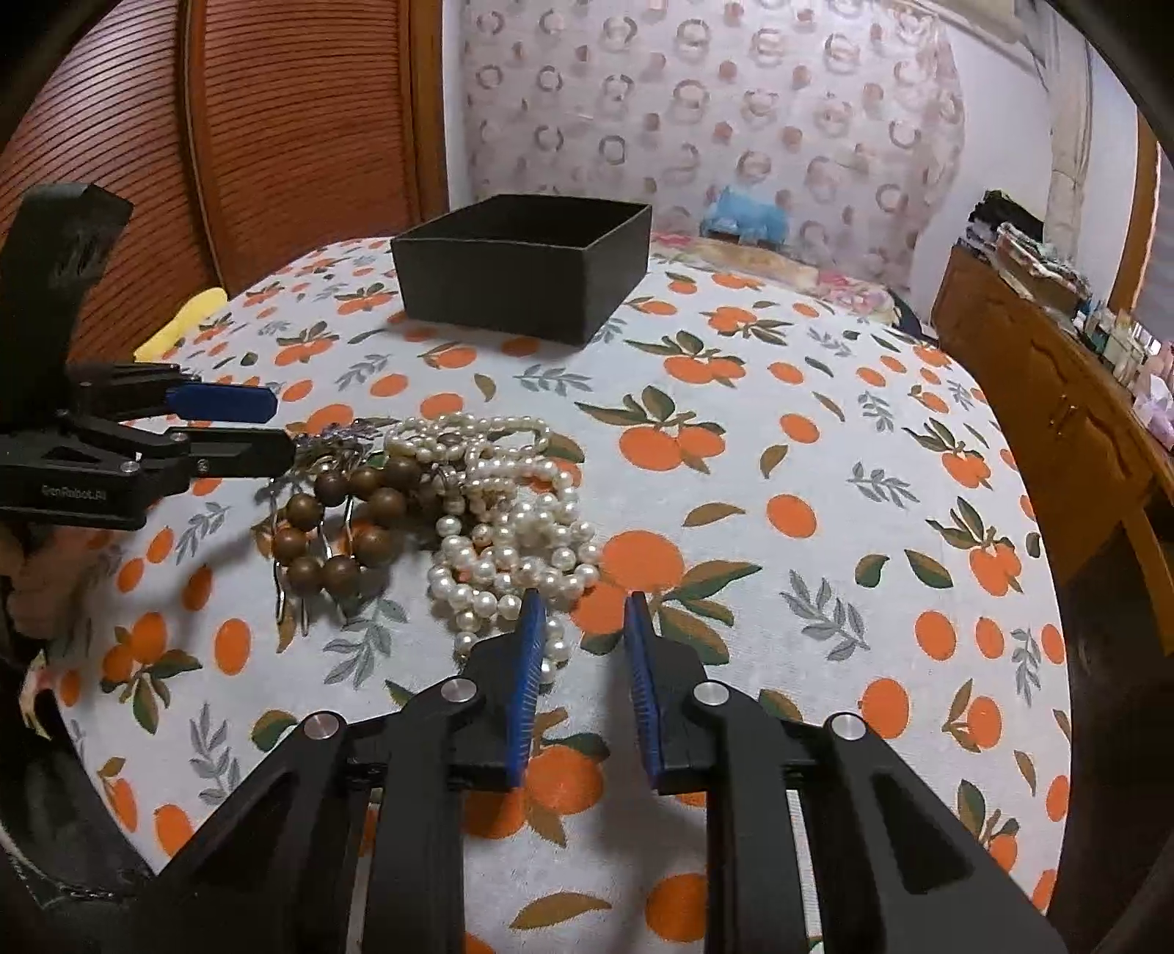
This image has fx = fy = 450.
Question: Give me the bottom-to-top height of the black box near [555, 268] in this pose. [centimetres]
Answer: 5.6 cm

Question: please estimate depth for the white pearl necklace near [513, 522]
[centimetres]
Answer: 14.2 cm

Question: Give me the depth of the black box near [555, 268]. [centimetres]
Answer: 20.3 cm

